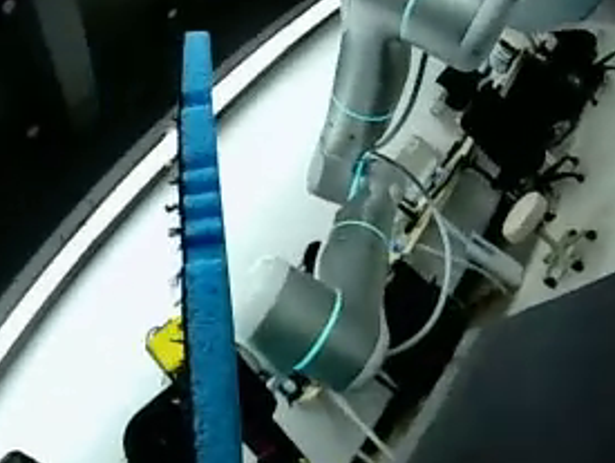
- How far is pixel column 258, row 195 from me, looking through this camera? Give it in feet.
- 11.9 ft or so.
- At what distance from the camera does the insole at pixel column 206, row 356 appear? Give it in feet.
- Estimated at 0.2 ft.
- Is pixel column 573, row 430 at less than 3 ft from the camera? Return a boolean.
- True
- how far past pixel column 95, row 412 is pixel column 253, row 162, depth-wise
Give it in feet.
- It's 3.2 ft farther away.
